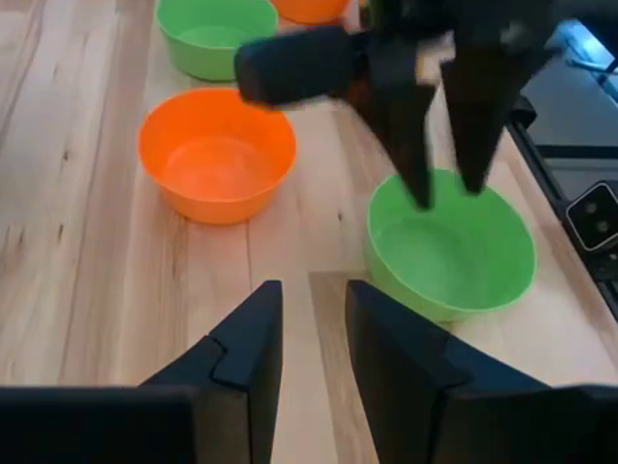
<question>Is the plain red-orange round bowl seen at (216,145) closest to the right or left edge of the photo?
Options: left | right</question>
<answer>left</answer>
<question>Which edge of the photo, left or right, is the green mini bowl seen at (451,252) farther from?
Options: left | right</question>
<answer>left</answer>
